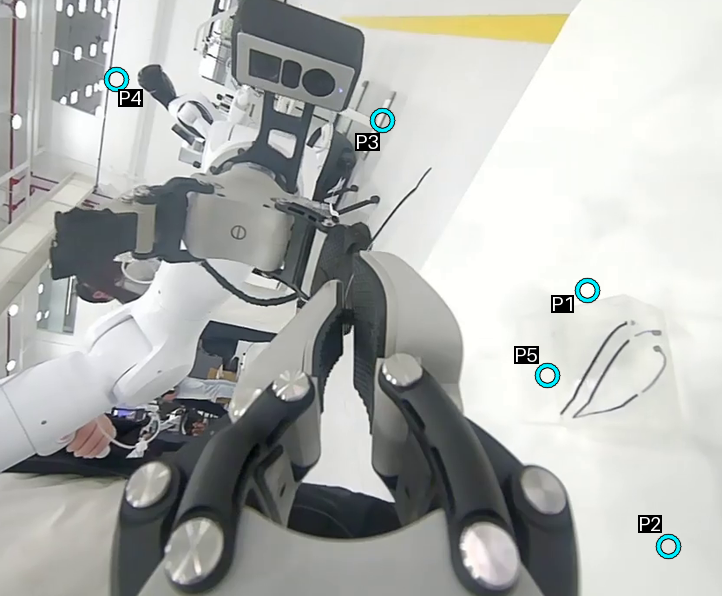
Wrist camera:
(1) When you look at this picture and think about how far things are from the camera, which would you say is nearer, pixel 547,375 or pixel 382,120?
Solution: pixel 547,375
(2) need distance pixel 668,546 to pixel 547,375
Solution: 133 millimeters
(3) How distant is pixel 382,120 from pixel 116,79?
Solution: 5736 millimeters
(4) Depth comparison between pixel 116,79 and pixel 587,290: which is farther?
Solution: pixel 116,79
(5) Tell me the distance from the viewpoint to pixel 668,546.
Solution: 261 millimeters
